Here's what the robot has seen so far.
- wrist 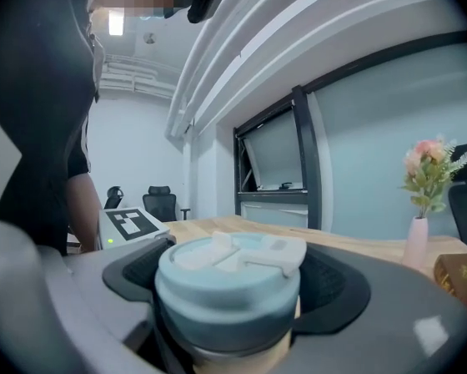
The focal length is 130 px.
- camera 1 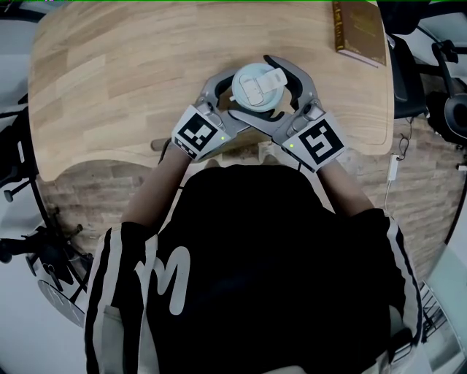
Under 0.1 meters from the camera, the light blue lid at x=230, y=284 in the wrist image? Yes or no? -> yes
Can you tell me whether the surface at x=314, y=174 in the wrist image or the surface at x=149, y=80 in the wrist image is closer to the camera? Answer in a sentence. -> Between the surface at x=314, y=174 in the wrist image and the surface at x=149, y=80 in the wrist image, the lens is nearest to the surface at x=314, y=174 in the wrist image.
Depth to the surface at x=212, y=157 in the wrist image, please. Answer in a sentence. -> Measured from the camera, the surface at x=212, y=157 in the wrist image is 1.52 meters away.
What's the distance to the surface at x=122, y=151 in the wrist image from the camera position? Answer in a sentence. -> In camera coordinates, the surface at x=122, y=151 in the wrist image has a depth of 1.65 meters.
